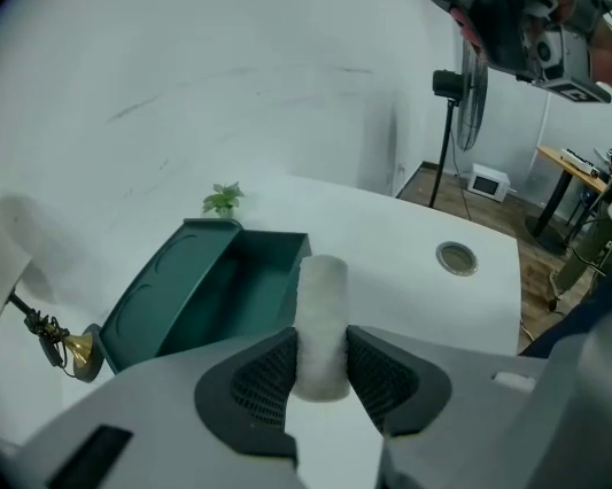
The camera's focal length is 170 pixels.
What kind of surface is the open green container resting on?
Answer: A white tabletop.
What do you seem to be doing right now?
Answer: You seem to be moving a white fuzzy roll held in your gripper, perhaps to put it in the open green box.
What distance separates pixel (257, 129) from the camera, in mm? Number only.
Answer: 394
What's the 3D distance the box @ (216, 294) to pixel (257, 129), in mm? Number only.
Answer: 402
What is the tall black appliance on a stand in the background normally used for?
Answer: It is a fan, used to blow air around and keep people cool.
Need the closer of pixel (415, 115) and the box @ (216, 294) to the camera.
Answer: box @ (216, 294)
